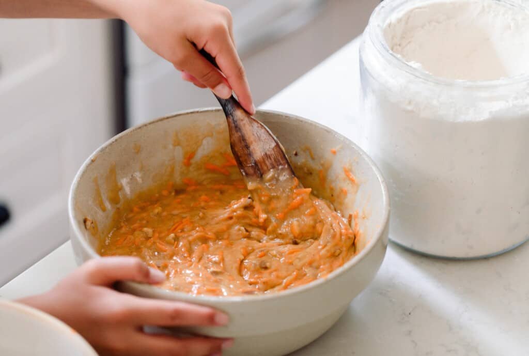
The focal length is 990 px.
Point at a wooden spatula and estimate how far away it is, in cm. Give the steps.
Position in the image: (251, 139)
Edges: (201, 50), (293, 176)
Apparent size = √((293 − 201)² + (176 − 50)²) = 156 px
True size ≈ 14.1 cm
Distance from the camera = focal length × true size / apparent size = 990 × 14.1 / 156 = 89.5 cm
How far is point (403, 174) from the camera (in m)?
0.856
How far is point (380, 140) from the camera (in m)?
0.864
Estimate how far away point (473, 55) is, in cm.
92.4
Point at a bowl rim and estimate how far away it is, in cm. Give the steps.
Position in the image: (245, 297)
Edges: (67, 210), (388, 218)
Apparent size = √((388 − 67)² + (218 − 210)²) = 321 px
True size ≈ 24.4 cm
Distance from the camera = focal length × true size / apparent size = 990 × 24.4 / 321 = 75.3 cm
